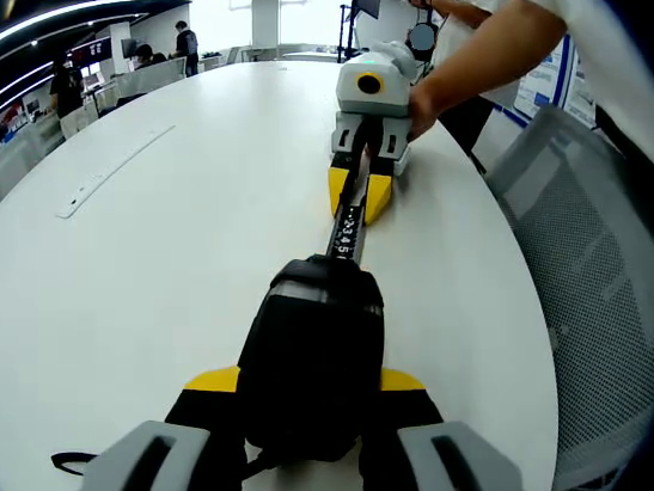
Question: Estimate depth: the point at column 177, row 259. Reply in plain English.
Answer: 181 mm from the camera.

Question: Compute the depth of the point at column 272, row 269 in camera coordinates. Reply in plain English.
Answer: It's 185 mm away.

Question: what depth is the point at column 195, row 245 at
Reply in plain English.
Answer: Roughly 194 mm.

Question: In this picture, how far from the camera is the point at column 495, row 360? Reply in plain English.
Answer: Around 144 mm.

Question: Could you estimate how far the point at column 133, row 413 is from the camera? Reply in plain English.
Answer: 94 mm, roughly.

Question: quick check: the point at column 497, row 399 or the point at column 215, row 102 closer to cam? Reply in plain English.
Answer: The nearer one is the point at column 497, row 399.

